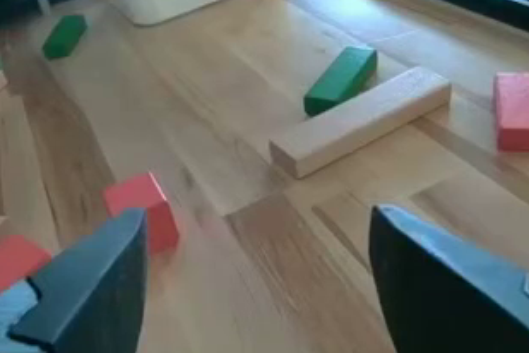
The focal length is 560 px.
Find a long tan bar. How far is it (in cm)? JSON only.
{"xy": [360, 119], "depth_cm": 33.8}
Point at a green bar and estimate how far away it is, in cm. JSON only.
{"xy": [341, 77], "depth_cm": 38.1}
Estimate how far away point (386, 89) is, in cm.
35.6
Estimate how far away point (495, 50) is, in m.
0.399
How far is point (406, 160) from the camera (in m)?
0.321
